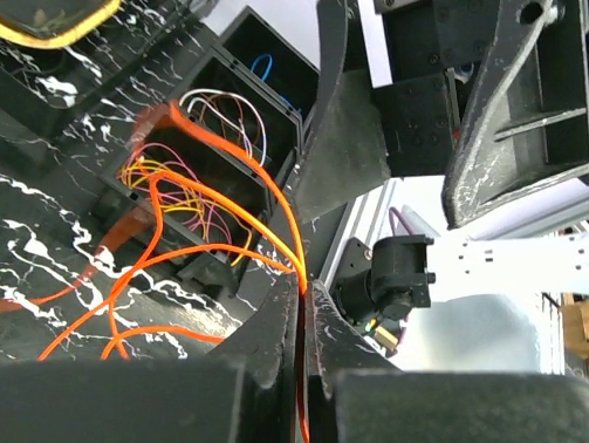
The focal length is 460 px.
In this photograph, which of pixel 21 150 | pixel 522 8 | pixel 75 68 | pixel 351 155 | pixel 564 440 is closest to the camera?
pixel 564 440

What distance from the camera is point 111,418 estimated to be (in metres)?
0.03

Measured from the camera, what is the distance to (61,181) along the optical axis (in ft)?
1.54

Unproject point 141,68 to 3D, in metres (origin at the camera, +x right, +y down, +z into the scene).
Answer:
(-0.192, -0.192, 0.580)

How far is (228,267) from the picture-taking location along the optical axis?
1.533 feet

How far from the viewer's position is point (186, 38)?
0.65m

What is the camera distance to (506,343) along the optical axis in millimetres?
817

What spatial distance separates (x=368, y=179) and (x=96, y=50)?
0.46m

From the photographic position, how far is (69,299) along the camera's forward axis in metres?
0.43

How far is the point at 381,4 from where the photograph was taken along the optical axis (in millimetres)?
231

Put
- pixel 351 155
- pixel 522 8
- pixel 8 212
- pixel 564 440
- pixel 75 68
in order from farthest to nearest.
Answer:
pixel 75 68, pixel 8 212, pixel 351 155, pixel 522 8, pixel 564 440

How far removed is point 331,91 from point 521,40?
0.288 ft

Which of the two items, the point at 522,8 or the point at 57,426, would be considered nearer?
the point at 57,426

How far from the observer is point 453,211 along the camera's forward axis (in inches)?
5.65

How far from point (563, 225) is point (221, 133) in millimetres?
564

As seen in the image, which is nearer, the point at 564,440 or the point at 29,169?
the point at 564,440

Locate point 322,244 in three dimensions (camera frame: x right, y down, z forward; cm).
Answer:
(4.1, 3.3, 65.9)

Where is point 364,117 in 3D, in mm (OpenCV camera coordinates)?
(36, -53, 234)

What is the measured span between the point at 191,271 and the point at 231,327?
1.332ft

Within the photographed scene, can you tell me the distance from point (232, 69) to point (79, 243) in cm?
27.4

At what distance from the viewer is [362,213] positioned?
722mm

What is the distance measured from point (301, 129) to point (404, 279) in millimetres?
243

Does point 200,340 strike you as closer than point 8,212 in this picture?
No
